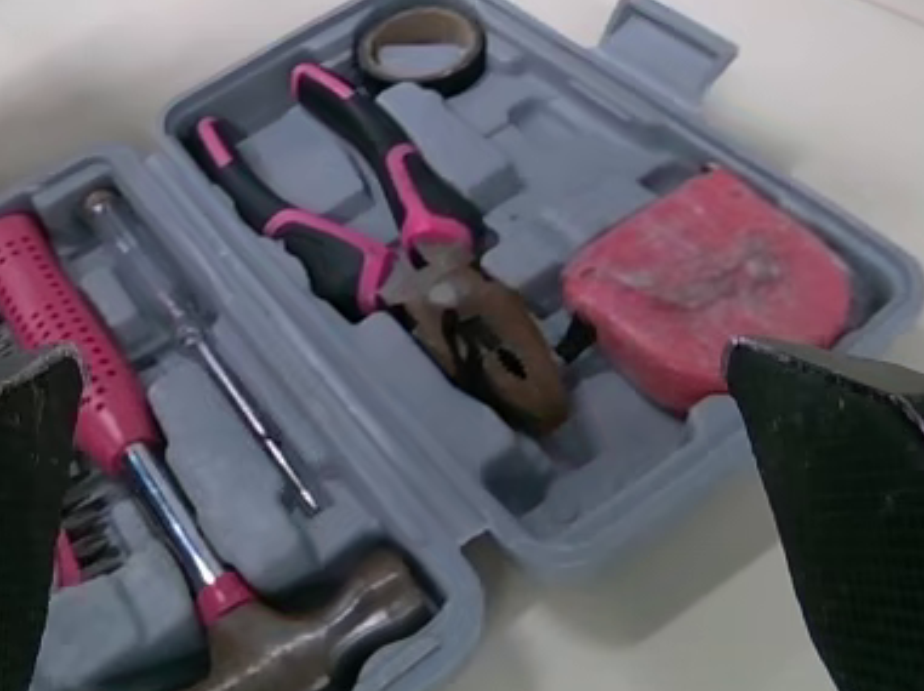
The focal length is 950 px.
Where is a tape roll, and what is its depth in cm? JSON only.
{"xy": [415, 35], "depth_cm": 32.5}
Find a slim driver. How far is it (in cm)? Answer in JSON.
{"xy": [214, 369], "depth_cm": 24.4}
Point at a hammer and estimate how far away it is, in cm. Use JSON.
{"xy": [127, 466], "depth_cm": 23.2}
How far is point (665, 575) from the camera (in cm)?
20.5
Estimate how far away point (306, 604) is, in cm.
20.1
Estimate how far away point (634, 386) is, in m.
0.226
